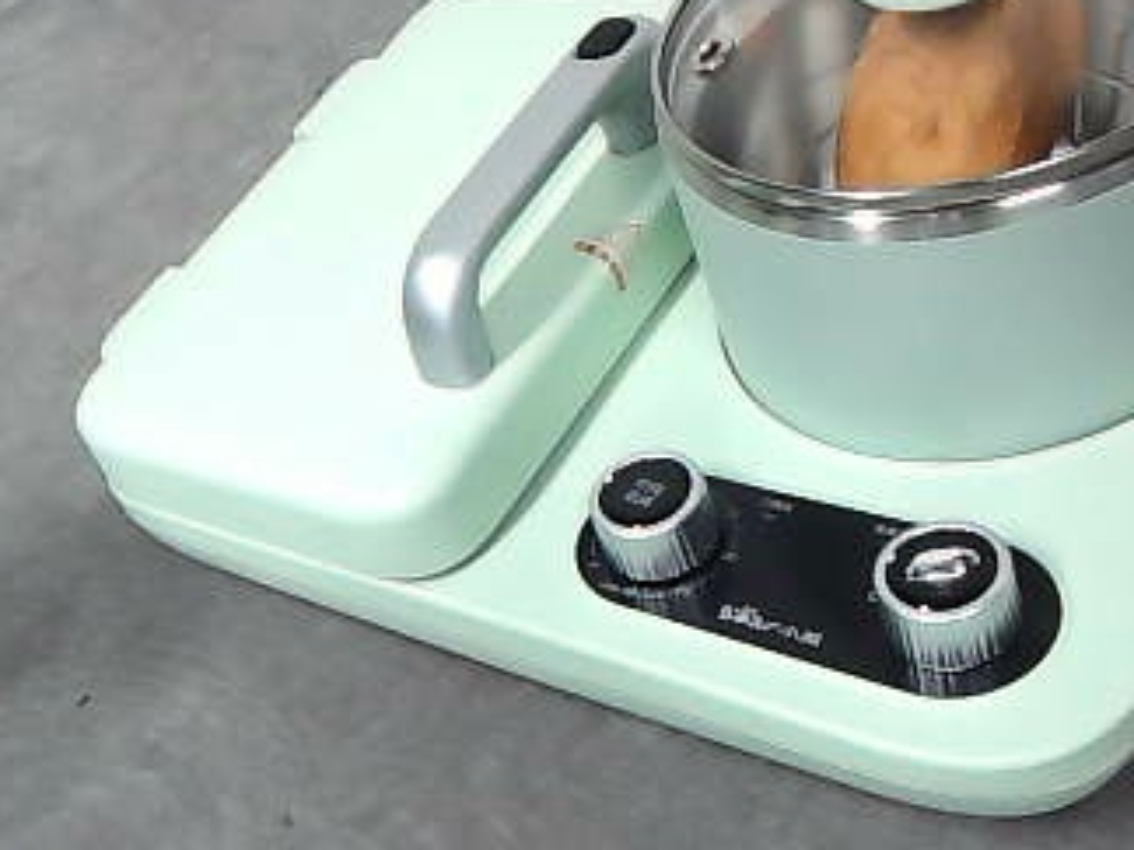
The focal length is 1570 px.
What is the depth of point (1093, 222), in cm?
36.8
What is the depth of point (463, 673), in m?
0.515
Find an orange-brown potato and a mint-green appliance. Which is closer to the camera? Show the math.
Orange-brown potato: pixel (960, 92), depth ≈ 40.4 cm
Mint-green appliance: pixel (449, 397), depth ≈ 46.8 cm
Depths: 40.4 < 46.8
Closer to the camera: orange-brown potato
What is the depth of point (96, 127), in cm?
84.0
